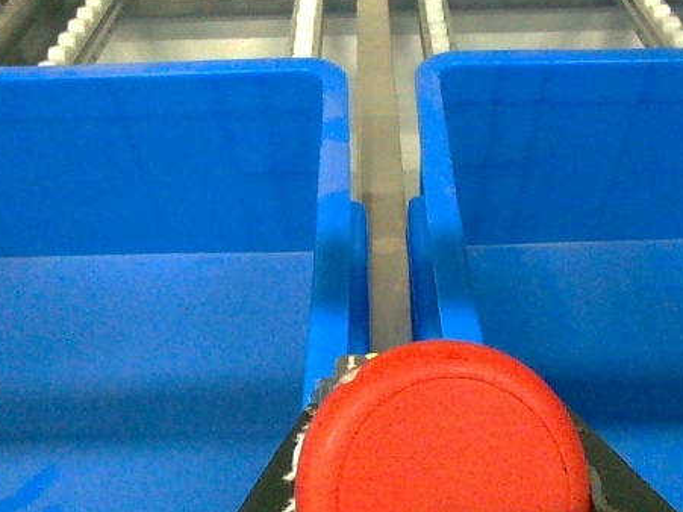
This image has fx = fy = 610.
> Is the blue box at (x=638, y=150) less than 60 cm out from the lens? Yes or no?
yes
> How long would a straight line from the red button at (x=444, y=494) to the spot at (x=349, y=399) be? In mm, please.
The distance is about 16 mm.
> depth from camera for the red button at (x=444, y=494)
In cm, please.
Somewhere near 6.6 cm.
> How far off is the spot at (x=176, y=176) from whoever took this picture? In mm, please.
The camera is 424 mm from the spot at (x=176, y=176).
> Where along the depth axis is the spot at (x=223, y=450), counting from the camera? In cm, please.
Approximately 37.4 cm.
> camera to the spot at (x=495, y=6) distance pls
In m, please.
That's 0.930 m.
